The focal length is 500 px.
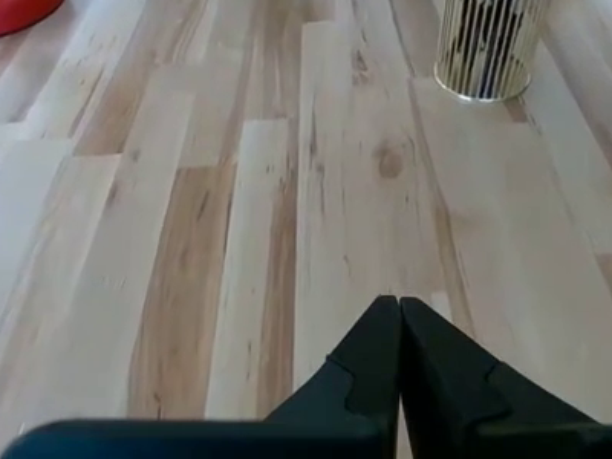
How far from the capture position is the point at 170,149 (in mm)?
385

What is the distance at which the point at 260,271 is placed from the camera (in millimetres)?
304

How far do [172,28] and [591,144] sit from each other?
0.397 m

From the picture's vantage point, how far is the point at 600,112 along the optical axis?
1.198ft

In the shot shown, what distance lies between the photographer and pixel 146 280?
1.015 ft

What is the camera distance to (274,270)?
0.304 meters

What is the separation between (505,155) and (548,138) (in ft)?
0.128

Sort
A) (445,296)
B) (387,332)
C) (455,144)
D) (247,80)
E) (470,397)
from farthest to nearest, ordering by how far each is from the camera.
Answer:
(247,80) > (455,144) > (445,296) > (387,332) > (470,397)

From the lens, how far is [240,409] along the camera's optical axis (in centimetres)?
25.2

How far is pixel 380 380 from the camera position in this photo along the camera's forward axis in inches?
2.61

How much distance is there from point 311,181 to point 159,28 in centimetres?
26.8

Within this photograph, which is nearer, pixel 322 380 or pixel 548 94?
pixel 322 380

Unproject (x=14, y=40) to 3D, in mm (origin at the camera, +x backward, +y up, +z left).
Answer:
(-510, 182, 279)

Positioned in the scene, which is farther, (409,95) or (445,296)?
(409,95)

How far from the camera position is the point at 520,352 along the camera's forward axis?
252 millimetres

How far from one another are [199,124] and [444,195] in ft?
0.653

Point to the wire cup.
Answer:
[493,31]

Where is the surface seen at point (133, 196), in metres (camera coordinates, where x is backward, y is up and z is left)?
(-0.357, 0.023, 0.117)
